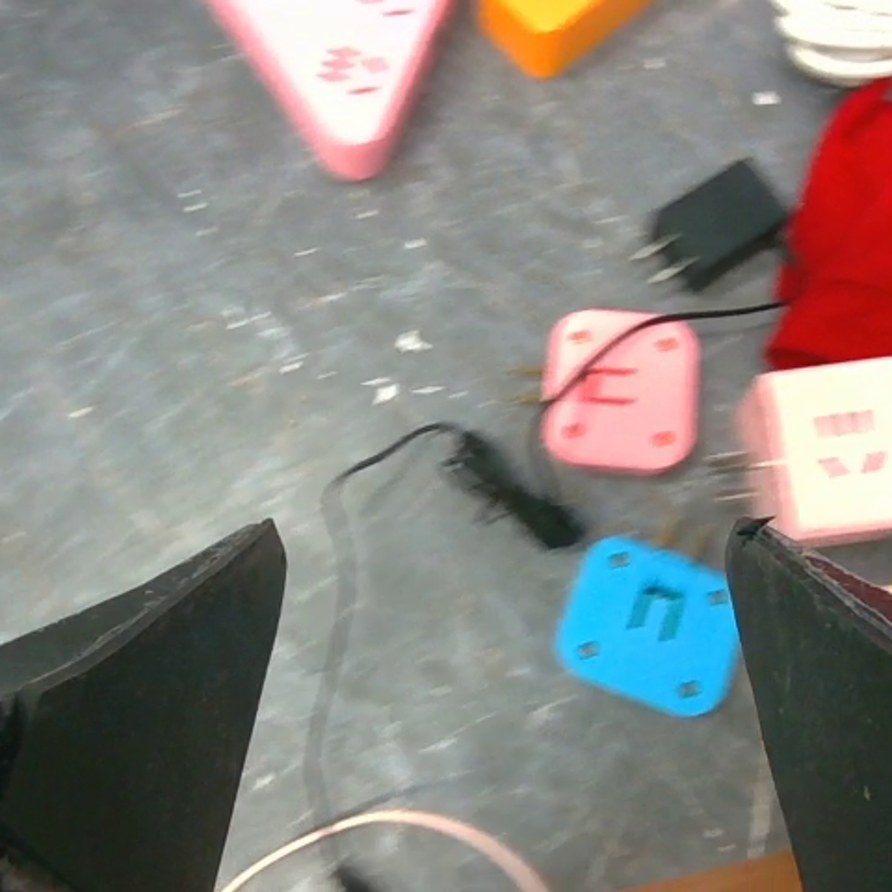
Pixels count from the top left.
(1) To approach the plug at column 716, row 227 from its side facing away from the gripper, should you come in from the left or right, in the camera's view?
Solution: right
(2) Counting sideways only, which of the plug or the pink adapter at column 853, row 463 sits farther from the left side of the frame?
Solution: the pink adapter
(3) Does the pink adapter fall inside the left half of the frame?
Solution: no
(4) Sweeping a ruler's edge top-to-bottom across the picture, which object does it meet first, the plug or the white power strip?
Solution: the white power strip
(5) Sorting the image centre and the white power strip by x descending, which comes first, the object or the centre?
Solution: the object
